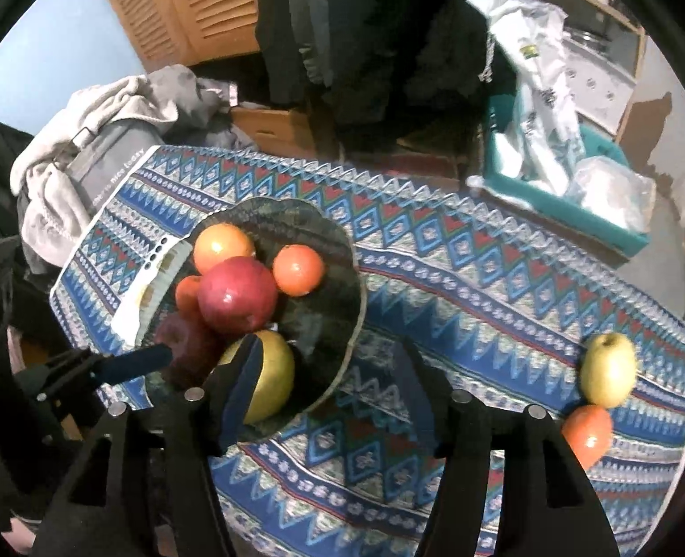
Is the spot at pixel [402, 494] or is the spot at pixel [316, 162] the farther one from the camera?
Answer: the spot at pixel [316, 162]
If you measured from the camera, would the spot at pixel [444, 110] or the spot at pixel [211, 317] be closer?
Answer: the spot at pixel [211, 317]
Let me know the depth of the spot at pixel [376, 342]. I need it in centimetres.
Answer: approx. 22.2cm
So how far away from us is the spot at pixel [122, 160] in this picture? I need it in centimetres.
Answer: approx. 39.7cm
